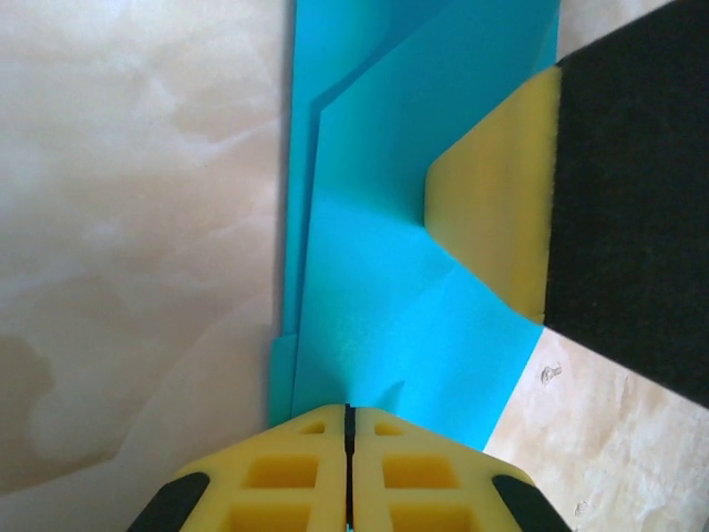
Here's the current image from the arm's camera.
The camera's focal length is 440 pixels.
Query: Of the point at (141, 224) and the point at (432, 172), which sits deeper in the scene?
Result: point at (432, 172)
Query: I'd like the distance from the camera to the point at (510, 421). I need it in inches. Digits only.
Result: 6
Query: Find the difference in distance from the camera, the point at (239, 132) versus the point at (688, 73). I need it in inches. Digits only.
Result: 1
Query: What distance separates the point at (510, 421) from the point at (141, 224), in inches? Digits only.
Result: 5
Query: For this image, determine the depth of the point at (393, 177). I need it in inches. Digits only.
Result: 4
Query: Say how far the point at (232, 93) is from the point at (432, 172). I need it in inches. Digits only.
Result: 2
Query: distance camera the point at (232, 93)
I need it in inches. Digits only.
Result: 3
